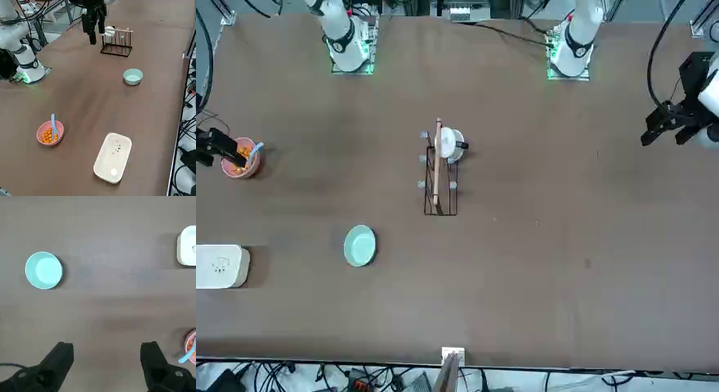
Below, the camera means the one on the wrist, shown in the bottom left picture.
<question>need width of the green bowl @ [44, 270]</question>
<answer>Approximately 4.9 in</answer>
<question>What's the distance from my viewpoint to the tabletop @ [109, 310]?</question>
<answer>Approximately 22.4 in</answer>
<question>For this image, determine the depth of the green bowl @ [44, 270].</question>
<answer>Approximately 21.4 in</answer>
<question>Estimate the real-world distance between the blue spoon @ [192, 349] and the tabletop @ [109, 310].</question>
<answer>Approximately 12.5 in</answer>
